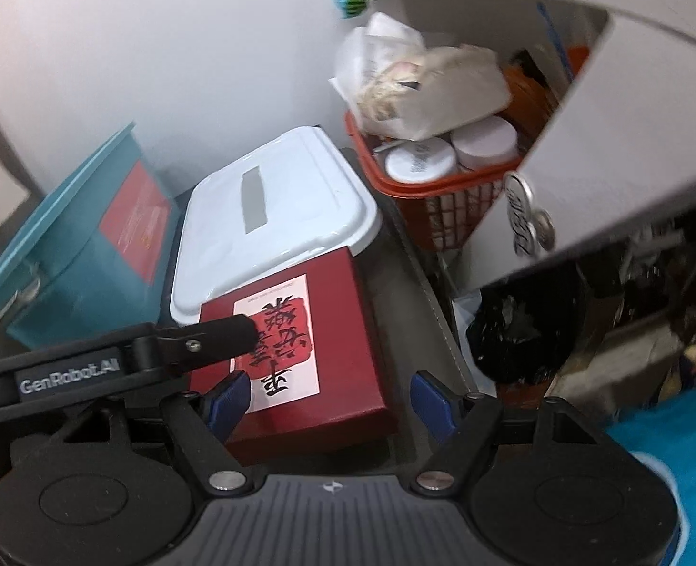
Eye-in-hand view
Tell which is farther away: pixel x=237, y=183 or pixel x=561, y=116.
Pixel x=237, y=183
Does pixel x=240, y=161 lie beyond 0.7 metres of the camera?
No
How far is pixel x=265, y=214 from where the picture was taken?
Roughly 0.315 metres
What's the depth to pixel x=67, y=296?
Roughly 0.230 metres
Measure pixel x=265, y=214 to pixel x=240, y=161, straight line.
Roughly 0.168 metres
How far is pixel x=170, y=218 from me, looking through this camera?
Roughly 0.405 metres
Find the depth of pixel x=556, y=98.
Roughly 0.286 metres
If you measured straight from pixel x=561, y=116 to pixel x=556, y=98 with a ruler, what would you get?
Roughly 0.284 metres
